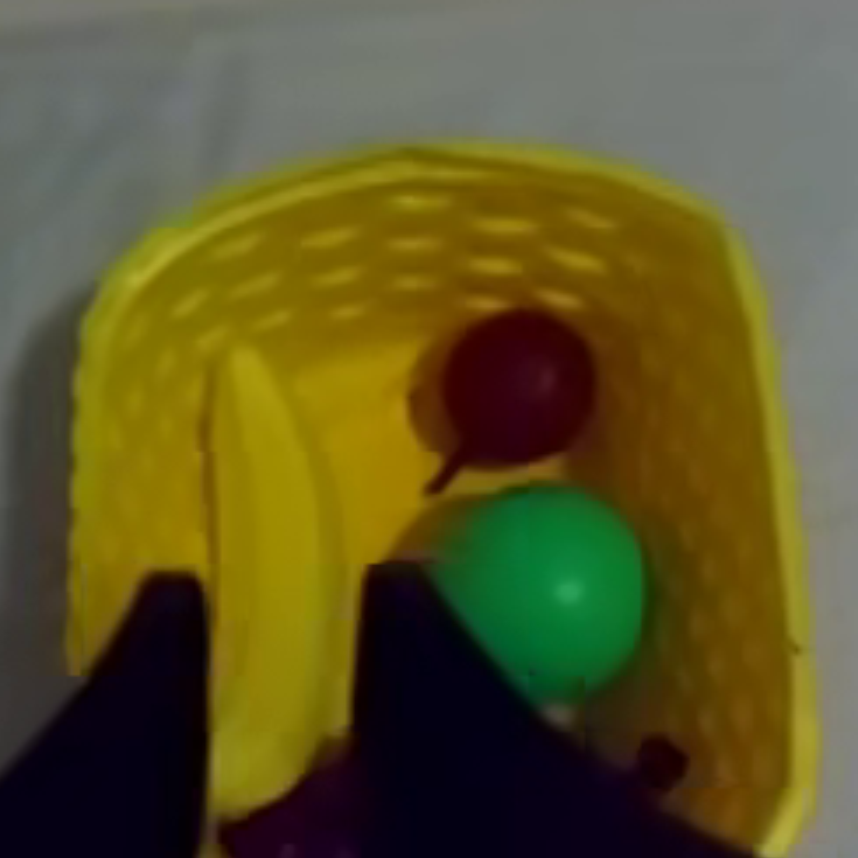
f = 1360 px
Depth comparison between the round green fruit at pixel (548, 583) and the banana: which is farther? banana
Grasp planning: width of the small red fruit at pixel (516, 379), in cm? Digits only. 5.2
What's the as-the-crow-flies distance from the yellow basket at pixel (719, 432) to the round green fruit at pixel (548, 583), in cm? Digits only. 6.6
